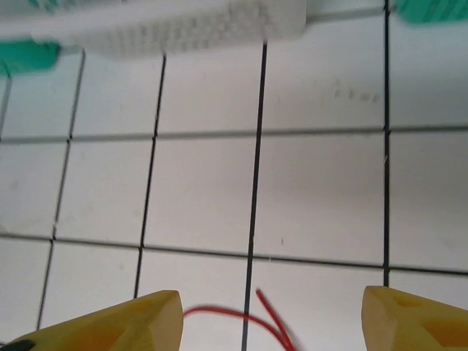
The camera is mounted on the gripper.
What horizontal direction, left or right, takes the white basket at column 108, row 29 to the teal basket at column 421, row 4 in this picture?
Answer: right
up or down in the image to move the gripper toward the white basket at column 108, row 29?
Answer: up
